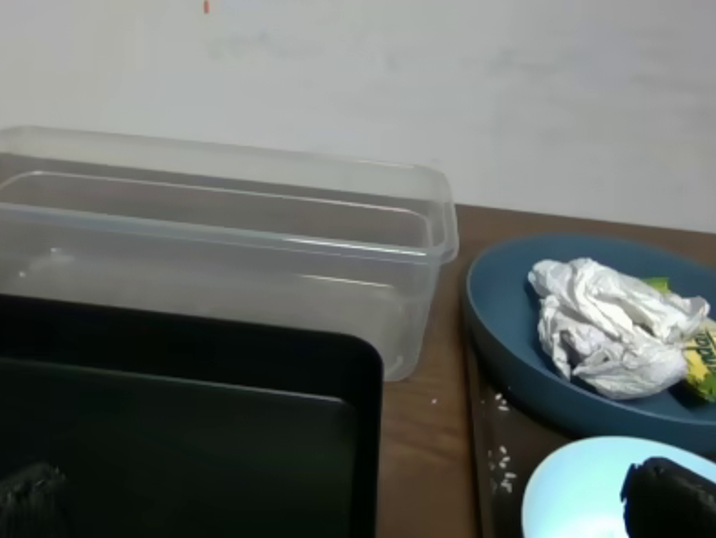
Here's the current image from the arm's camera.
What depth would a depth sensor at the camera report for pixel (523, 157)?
About 59.2 cm.

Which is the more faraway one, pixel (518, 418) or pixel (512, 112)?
It's pixel (512, 112).

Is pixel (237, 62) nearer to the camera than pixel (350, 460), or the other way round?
Going with pixel (350, 460).

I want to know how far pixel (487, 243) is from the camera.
Somewhere near 54.5 cm.

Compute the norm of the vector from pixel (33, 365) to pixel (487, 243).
About 37.8 cm.

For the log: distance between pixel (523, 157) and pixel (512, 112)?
They're about 4.8 cm apart.

